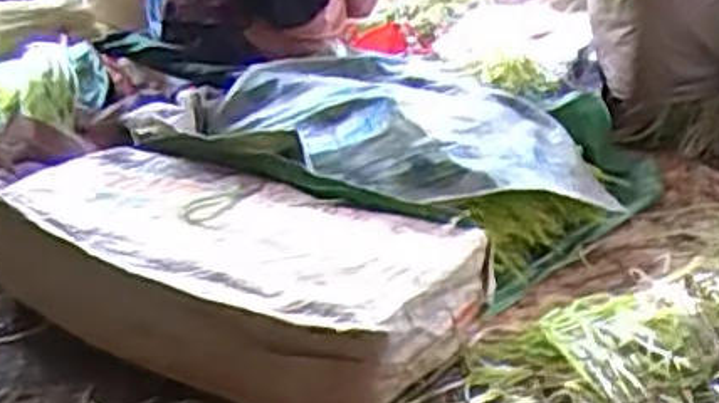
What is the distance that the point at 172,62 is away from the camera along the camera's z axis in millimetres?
2116

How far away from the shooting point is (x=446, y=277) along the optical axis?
126.2 centimetres

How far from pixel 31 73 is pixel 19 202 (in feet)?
2.196

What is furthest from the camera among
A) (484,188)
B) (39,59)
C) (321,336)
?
(39,59)

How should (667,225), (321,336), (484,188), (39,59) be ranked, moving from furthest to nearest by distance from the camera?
1. (39,59)
2. (667,225)
3. (484,188)
4. (321,336)

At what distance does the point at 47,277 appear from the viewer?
55.48 inches

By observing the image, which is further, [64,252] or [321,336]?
[64,252]

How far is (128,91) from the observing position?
211.4 centimetres

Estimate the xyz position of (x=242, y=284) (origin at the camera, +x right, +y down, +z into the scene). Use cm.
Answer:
(-14.5, 10.4, 121.9)

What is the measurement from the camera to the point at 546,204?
5.434ft

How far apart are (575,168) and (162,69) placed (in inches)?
36.46

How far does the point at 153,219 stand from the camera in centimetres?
140.3

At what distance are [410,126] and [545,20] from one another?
1006 millimetres

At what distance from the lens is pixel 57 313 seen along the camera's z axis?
1.403 m

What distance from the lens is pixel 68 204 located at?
1.465 metres

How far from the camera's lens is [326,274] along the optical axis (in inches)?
49.39

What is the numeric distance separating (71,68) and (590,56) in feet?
3.803

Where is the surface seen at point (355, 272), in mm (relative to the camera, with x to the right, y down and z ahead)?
(-5, 92, 1257)

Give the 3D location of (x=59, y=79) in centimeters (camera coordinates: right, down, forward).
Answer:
(-60.8, -24.7, 200.8)

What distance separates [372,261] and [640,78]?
3.487 feet

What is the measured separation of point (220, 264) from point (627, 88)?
1.206 metres

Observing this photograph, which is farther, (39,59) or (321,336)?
(39,59)
